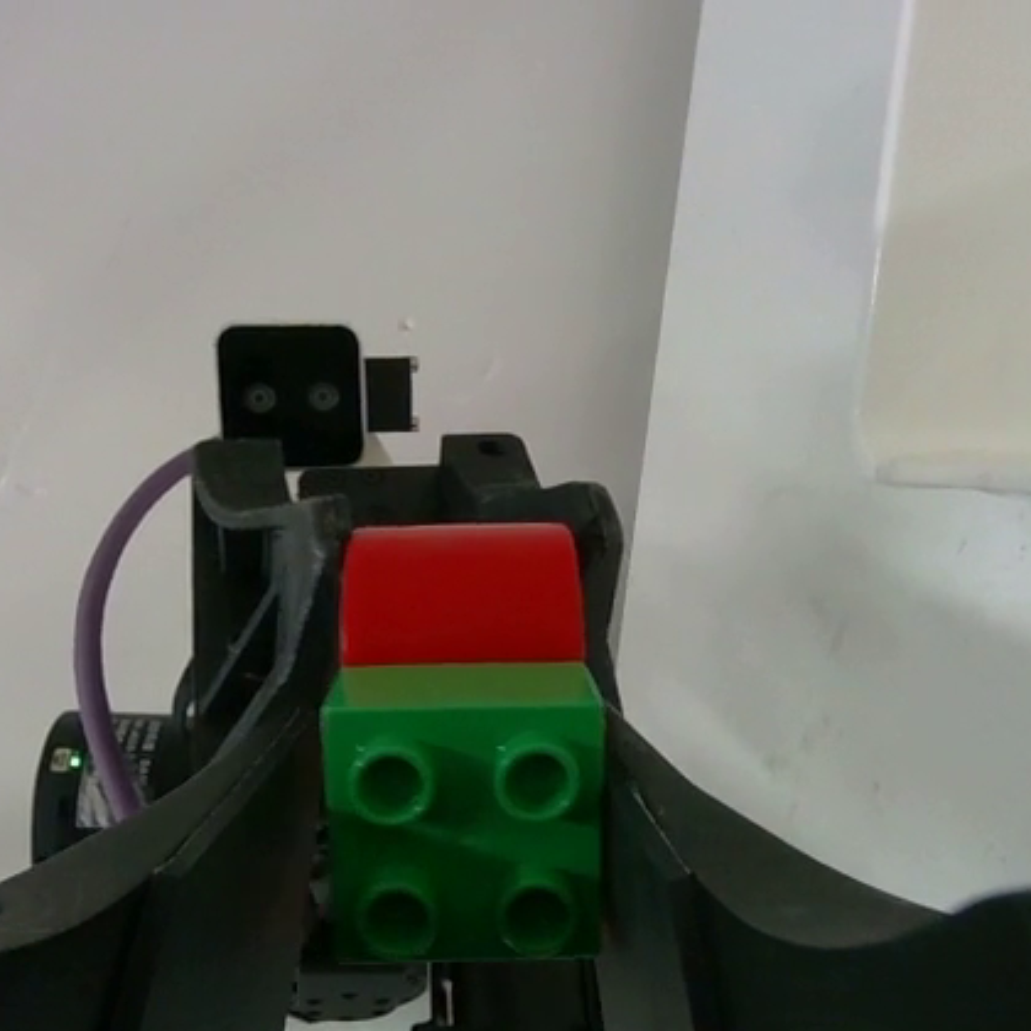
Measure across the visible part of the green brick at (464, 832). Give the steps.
Actual span ~ 3.5 cm
Opposite edges: (461, 665), (467, 957)
Span in the image = sqrt((467 - 461)**2 + (957 - 665)**2) = 292 px
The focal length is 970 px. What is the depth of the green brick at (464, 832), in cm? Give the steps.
Depth = focal length * actual span / span in the image = 970 * 3.5 / 292 = 11.6 cm
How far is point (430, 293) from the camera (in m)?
0.682
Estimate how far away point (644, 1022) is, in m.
0.084
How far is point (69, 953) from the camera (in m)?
0.061
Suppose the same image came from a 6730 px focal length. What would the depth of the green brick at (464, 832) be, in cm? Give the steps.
Depth = focal length * actual span / span in the image = 6730 * 3.5 / 292 = 80.7 cm
